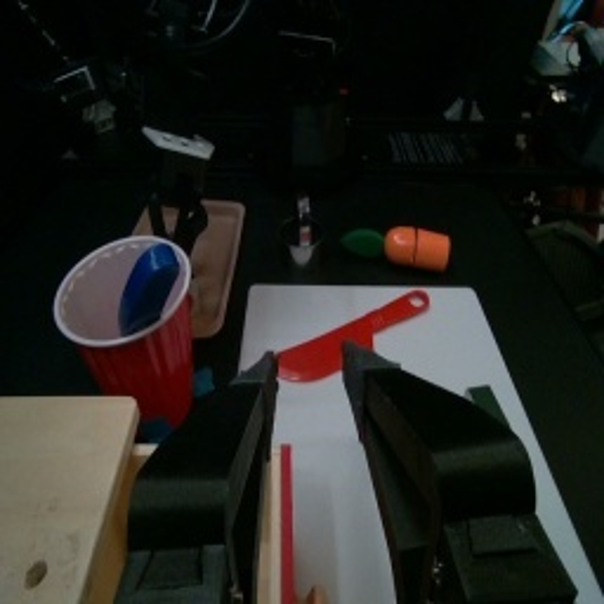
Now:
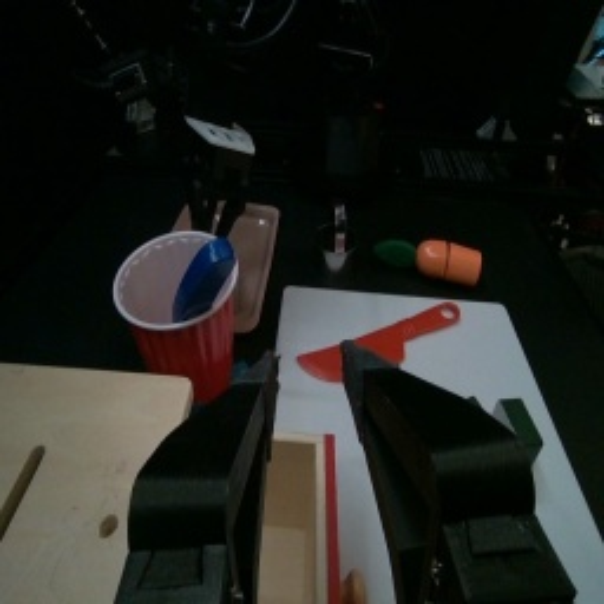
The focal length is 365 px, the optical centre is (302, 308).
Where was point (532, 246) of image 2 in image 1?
[500, 227]
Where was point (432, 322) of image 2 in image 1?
[402, 311]
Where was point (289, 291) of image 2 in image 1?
[254, 289]
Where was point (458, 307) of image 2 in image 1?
[428, 294]
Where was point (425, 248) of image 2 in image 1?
[393, 236]
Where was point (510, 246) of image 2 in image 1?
[479, 228]
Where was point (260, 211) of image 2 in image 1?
[225, 208]
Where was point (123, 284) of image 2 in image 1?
[66, 299]
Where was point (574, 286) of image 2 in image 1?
[542, 265]
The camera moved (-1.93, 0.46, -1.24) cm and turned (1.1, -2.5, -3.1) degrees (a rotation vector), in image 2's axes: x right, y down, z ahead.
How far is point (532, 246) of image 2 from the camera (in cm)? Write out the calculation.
Same point in image 1: (500, 227)
Lens distortion: small, but non-square pixels can throw off triangulation
Depth ≈ 47.4 cm
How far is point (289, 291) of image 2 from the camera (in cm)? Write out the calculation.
Same point in image 1: (254, 289)
Lens distortion: small
Without the rotation = (254, 289) rotated by (-1.1, 2.5, 3.1) degrees = (271, 294)
Disparity in x = 271 − 289 = -18 px
Pixels from centre = 271 − 302 = -31 px
Depth = (focal length × move right − pixels from centre × move ahead) / disparity = (365 × (-1.93) − (-31) × (-1.24)) / (-18) = (-704.45 − 38.44) / (-18) = -742.89 / (-18) = 41.3 cm
